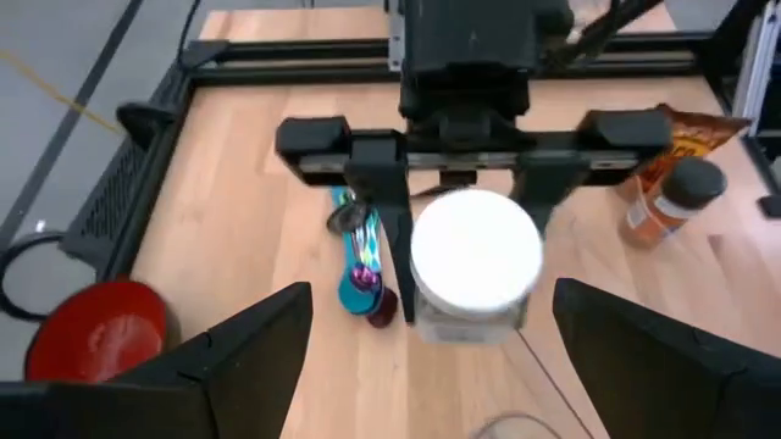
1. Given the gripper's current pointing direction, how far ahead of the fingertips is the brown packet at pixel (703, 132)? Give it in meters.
around 0.276 meters
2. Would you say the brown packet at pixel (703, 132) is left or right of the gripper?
right
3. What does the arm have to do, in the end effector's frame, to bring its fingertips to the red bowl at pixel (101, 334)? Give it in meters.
left 0.274 meters, down 0.159 meters, forward 0.200 meters
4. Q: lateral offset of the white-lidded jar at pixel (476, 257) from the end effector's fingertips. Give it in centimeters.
right 1.8 centimeters
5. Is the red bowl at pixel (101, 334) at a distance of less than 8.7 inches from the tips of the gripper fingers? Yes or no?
no
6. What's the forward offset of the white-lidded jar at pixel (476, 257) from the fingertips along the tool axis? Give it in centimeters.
around 2.8 centimeters
